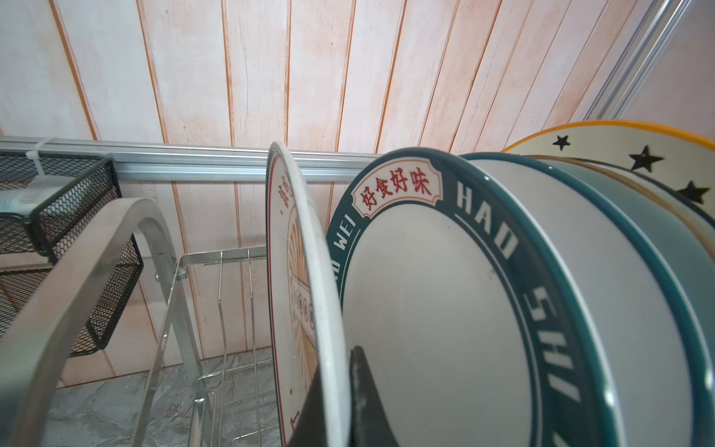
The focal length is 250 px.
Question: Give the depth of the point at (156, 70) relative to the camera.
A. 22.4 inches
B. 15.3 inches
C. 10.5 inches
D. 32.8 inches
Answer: C

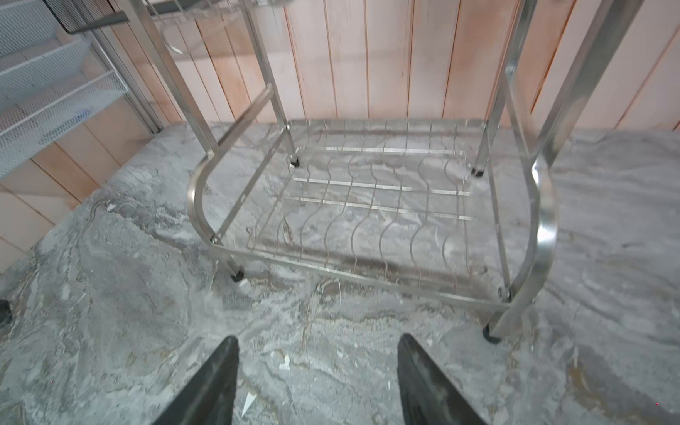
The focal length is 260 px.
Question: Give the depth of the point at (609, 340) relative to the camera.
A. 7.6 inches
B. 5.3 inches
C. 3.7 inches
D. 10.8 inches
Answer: D

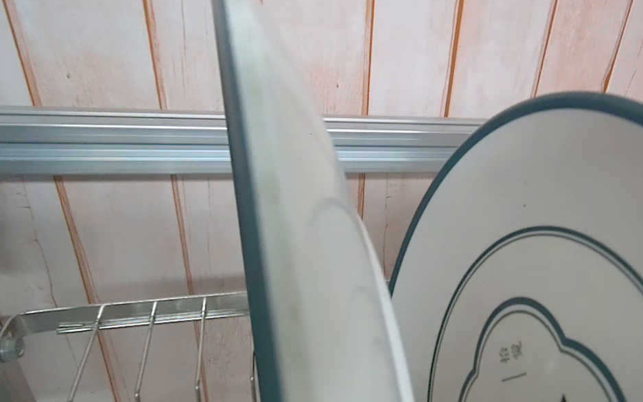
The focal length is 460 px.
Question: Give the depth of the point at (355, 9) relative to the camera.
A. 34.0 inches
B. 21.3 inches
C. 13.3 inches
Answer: C

